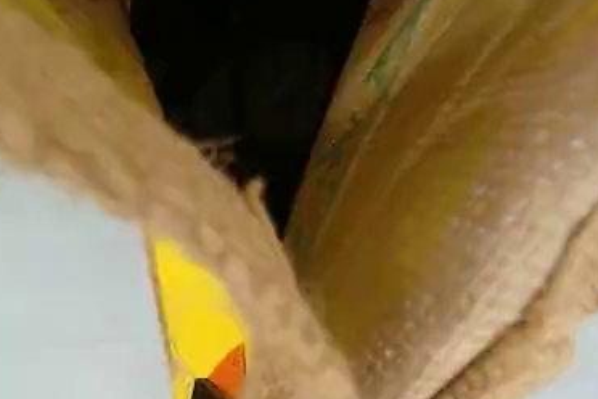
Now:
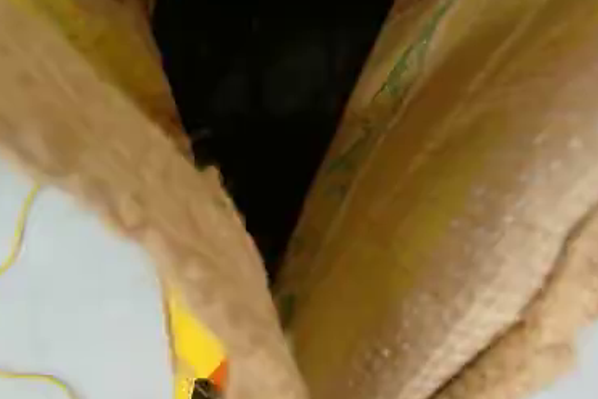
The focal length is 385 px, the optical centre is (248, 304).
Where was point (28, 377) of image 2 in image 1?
out of view
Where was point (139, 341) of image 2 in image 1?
[86, 392]
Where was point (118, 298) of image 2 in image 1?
[59, 345]
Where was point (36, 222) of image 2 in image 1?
out of view
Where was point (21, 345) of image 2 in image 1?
out of view
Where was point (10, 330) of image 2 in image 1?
out of view
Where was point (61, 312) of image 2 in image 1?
out of view
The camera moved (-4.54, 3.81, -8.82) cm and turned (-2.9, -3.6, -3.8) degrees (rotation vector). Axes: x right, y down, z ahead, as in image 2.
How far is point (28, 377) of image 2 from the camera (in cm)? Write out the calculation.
Match in image 1: out of view, so can't triangulate
Estimated depth ≈ 113.9 cm
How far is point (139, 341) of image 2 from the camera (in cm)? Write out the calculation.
Match in image 1: (86, 392)
Lens distortion: small
Without the rotation = (86, 392) rotated by (2.9, 3.6, 3.8) degrees = (111, 360)
Parallax in x = 111 − 139 = -28 px
Pixels from centre = 111 − 248 = -137 px
Depth = (focal length × move right − pixels from centre × move ahead) ÷ parallax = (385 × (-4.54) − (-137) × (-8.82)) ÷ (-28) = (-1747.9 − 1208.34) ÷ (-28) = -2956.24 ÷ (-28) = 105.6 cm
